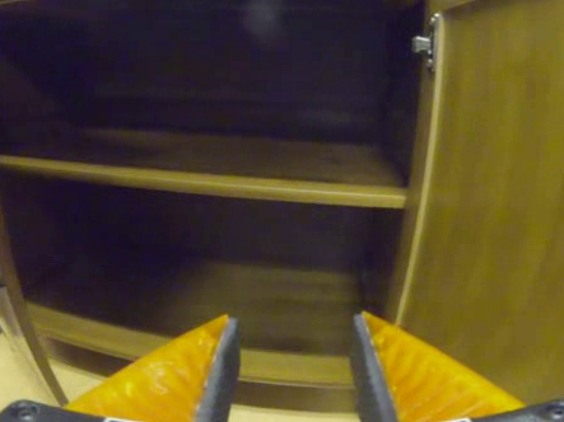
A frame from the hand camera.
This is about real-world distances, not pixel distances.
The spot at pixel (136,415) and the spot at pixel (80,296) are 22.8 in apart.
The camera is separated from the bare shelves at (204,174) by 15.4 in.
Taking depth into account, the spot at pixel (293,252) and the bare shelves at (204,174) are 15.5 in apart.
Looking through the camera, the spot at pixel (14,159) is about 15.6 in away.
